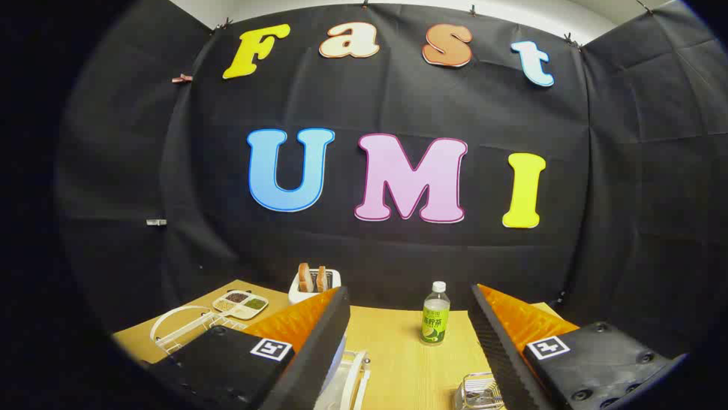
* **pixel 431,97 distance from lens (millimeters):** 723
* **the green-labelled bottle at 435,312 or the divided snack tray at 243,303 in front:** green-labelled bottle
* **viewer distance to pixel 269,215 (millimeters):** 792
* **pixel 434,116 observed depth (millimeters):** 726
